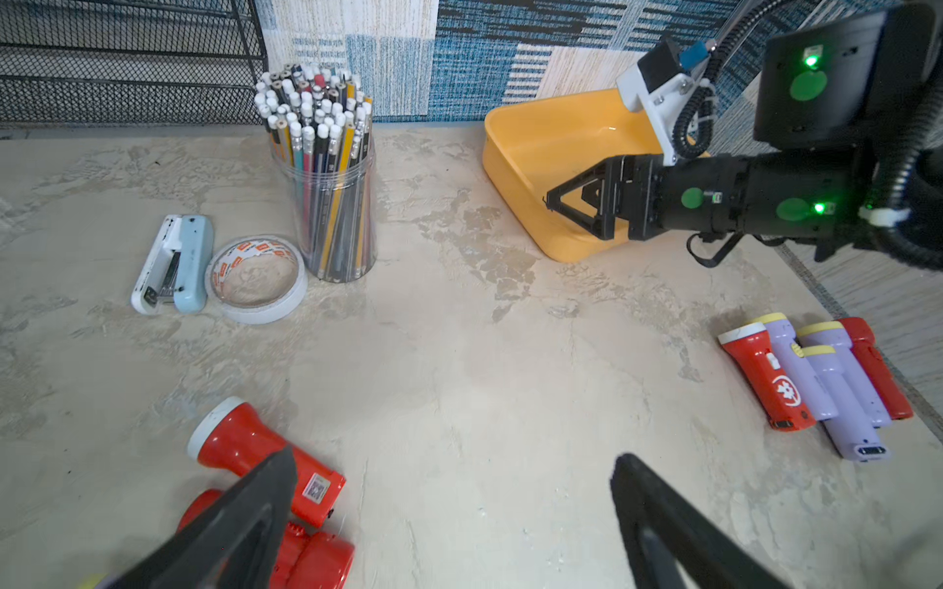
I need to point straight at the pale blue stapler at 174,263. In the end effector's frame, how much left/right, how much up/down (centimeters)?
28.5 left, 4.2 down
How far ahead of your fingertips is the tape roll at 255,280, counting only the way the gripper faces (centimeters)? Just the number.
26.1
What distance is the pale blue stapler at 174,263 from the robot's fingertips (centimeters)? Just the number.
37.7
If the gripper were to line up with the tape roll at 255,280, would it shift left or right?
left
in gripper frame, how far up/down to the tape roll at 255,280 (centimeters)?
6.9 down
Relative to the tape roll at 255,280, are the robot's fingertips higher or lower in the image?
lower
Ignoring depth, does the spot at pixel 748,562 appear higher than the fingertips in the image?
no
